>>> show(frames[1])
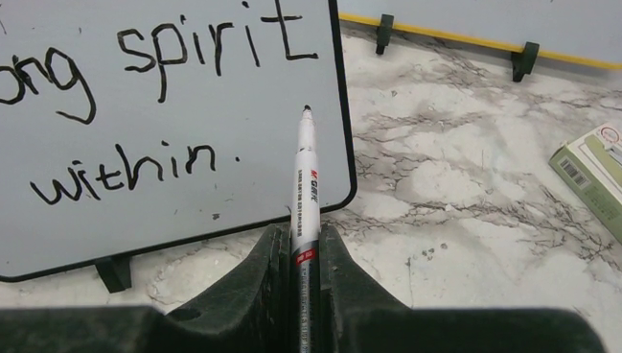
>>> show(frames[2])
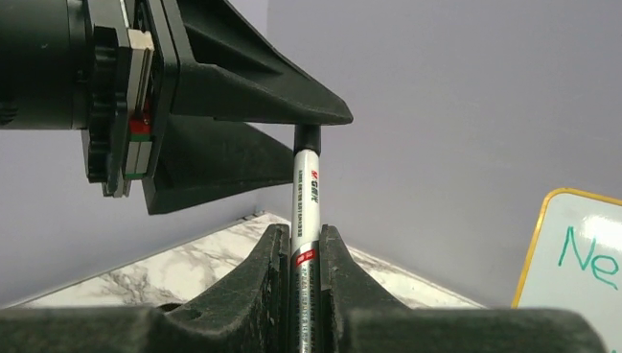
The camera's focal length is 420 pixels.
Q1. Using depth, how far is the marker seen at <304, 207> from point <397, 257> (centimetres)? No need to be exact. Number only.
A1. 64

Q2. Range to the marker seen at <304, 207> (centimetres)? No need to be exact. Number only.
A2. 14

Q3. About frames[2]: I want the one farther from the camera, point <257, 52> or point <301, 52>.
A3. point <301, 52>

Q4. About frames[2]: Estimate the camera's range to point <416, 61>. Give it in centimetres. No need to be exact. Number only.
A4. 66

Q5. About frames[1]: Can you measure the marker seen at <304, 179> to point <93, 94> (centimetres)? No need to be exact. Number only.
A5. 19

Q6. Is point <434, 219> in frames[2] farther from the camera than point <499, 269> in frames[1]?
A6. yes

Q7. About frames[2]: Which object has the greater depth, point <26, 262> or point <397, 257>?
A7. point <397, 257>

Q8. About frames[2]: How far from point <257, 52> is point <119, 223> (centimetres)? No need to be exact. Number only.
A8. 61

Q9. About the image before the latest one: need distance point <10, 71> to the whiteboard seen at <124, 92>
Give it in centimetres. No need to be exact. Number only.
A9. 6

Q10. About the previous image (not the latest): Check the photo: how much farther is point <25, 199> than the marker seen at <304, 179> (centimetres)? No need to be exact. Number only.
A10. 14

